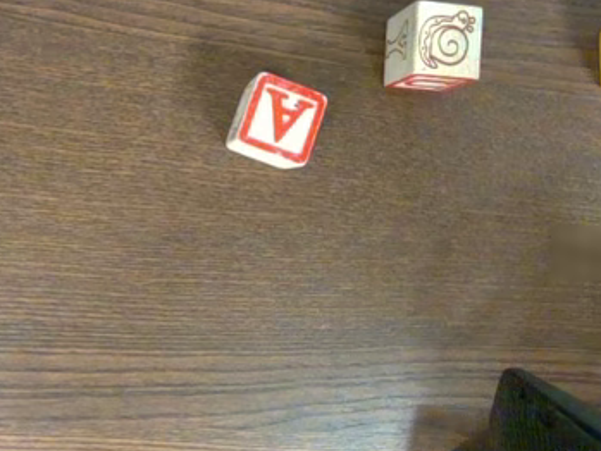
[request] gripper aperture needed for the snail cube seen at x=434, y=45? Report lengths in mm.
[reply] Just about 40 millimetres.
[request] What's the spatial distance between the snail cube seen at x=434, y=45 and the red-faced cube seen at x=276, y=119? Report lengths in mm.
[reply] 75 millimetres or so.
